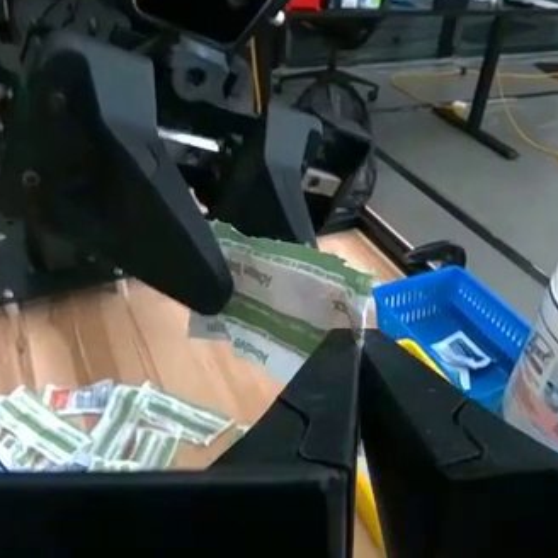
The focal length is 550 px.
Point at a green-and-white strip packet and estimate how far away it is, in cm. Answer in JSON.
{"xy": [21, 414], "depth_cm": 44.3}
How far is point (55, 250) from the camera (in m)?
0.560
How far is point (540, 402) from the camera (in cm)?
35.9
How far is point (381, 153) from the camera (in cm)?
296.2
